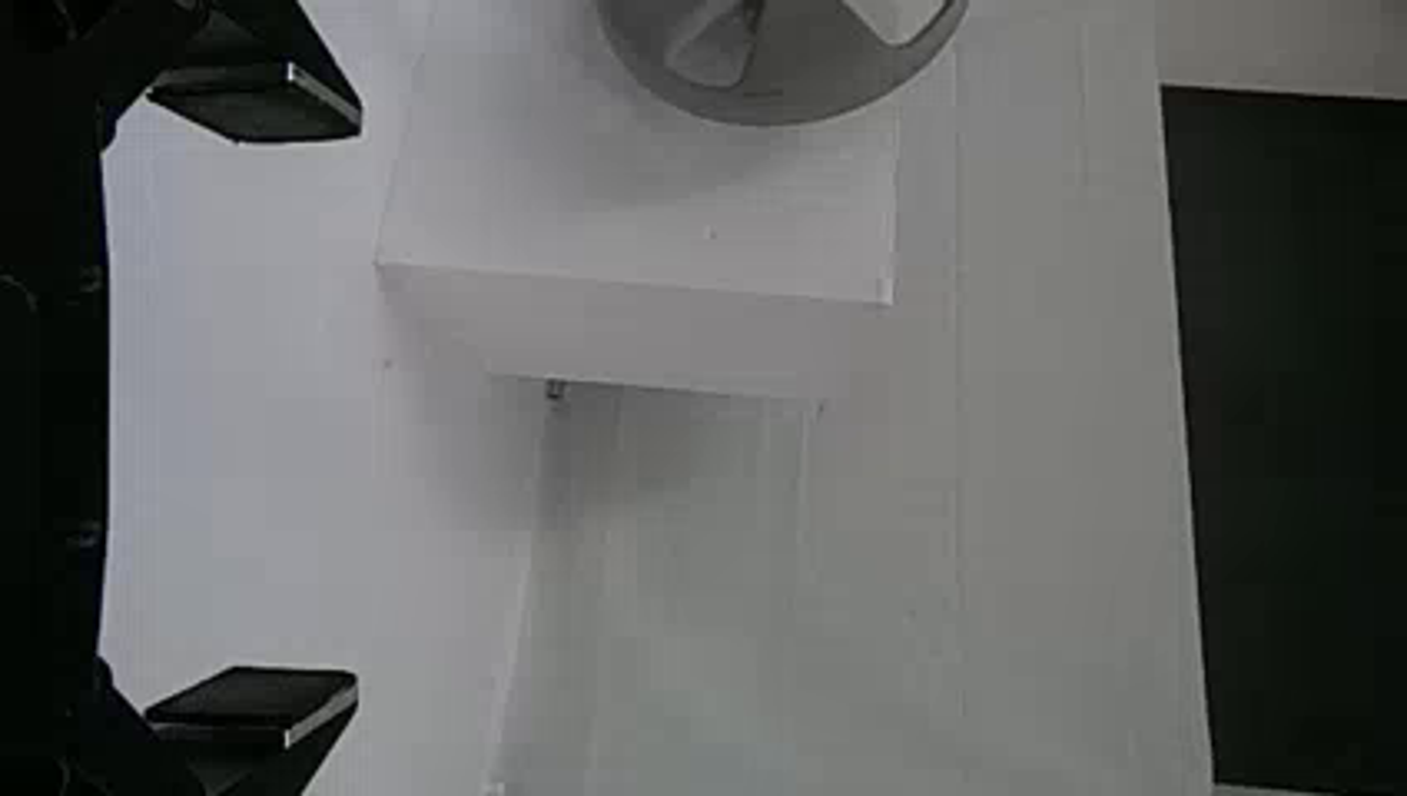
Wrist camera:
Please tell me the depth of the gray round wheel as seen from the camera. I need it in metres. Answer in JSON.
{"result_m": 0.523}
